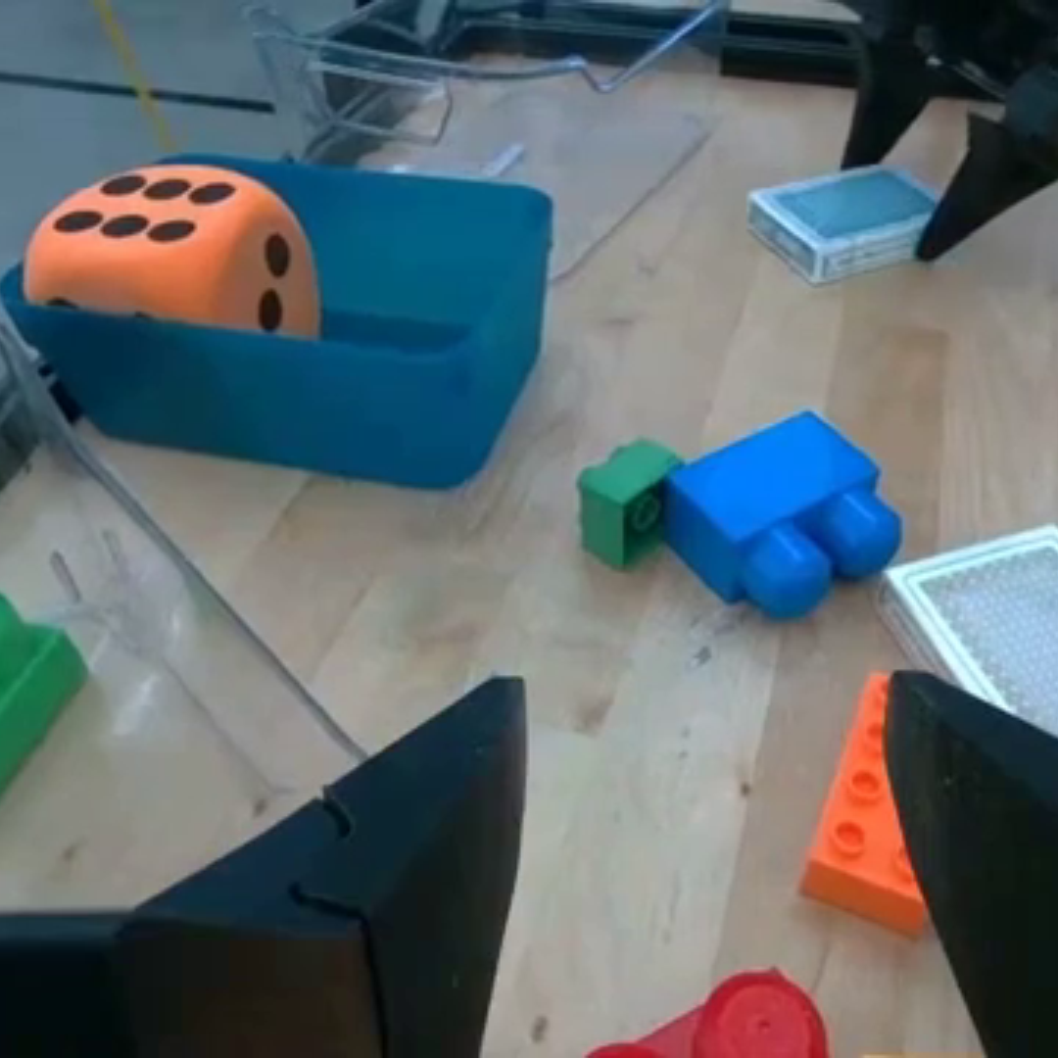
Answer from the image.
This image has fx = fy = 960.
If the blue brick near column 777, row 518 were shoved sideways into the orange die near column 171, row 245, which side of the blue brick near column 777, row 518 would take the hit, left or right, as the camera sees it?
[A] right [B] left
[B] left
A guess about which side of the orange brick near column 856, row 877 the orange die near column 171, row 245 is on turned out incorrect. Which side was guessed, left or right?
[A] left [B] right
[B] right
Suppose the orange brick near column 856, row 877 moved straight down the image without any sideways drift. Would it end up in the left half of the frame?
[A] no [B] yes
[A] no
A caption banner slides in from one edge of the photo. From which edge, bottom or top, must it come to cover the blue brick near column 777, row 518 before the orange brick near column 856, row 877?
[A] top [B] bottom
[A] top
